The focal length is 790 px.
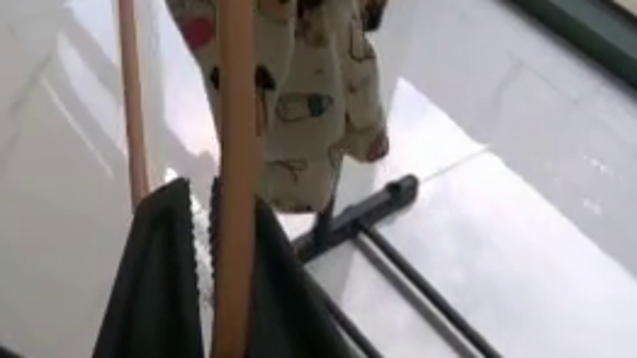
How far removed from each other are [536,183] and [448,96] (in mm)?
177

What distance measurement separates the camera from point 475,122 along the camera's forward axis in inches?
44.97

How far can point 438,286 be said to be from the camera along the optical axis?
0.996 m

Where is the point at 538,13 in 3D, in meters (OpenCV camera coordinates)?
(0.302, -0.235, 1.242)

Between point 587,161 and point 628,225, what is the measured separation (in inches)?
3.94

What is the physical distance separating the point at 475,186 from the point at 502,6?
33.4 cm

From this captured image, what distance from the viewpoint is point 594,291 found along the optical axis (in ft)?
3.245

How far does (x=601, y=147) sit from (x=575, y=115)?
59mm

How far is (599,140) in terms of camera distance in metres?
1.122

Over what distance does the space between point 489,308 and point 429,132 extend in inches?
10.63

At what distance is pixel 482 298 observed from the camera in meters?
0.985

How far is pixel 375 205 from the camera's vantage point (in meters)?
1.050

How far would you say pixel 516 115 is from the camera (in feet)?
3.774

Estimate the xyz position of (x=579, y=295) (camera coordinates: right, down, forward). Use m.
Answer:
(0.290, 0.136, 0.987)

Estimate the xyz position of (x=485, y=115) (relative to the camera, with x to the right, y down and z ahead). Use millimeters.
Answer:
(215, -84, 1151)

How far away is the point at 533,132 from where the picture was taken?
113.2 cm

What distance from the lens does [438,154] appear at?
1112 millimetres
